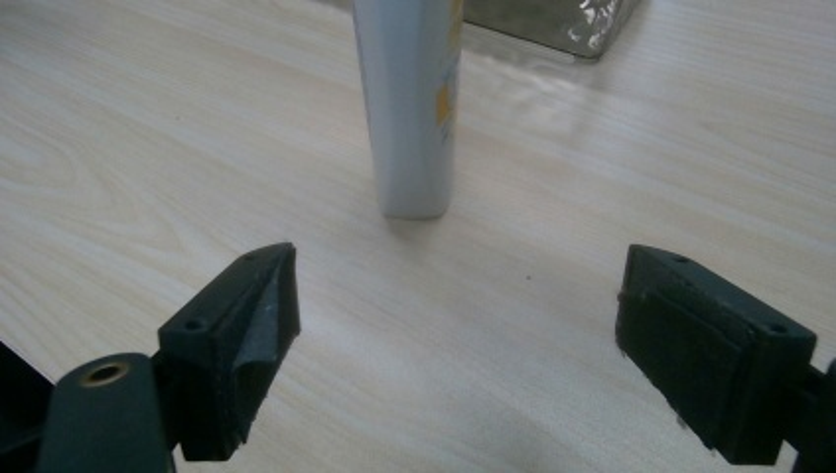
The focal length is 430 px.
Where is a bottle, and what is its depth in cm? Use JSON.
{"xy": [407, 30], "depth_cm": 12.2}
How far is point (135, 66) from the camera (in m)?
0.264
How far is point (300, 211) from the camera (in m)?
0.193
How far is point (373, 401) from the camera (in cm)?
14.4
